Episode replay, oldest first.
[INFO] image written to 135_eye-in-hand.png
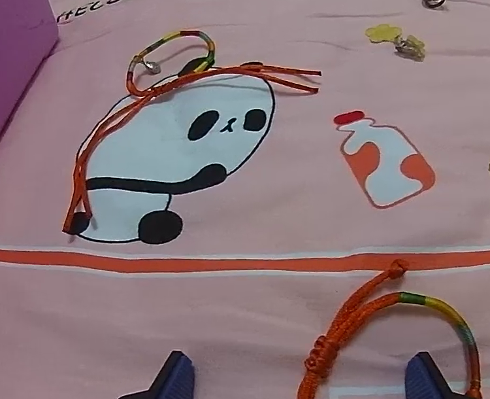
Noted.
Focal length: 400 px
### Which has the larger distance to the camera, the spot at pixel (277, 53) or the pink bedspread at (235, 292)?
the spot at pixel (277, 53)

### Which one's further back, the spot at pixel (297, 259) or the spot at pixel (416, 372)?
the spot at pixel (297, 259)

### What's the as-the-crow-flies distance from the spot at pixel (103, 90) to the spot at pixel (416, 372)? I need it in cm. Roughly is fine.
21 cm

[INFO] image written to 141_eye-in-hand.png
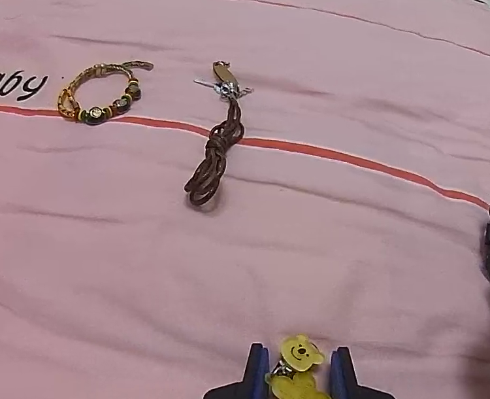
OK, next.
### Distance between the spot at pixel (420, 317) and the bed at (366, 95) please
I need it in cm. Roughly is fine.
16 cm

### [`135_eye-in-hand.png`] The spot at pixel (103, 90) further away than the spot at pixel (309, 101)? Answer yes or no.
yes

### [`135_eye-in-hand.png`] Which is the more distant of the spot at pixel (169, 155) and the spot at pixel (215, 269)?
the spot at pixel (169, 155)

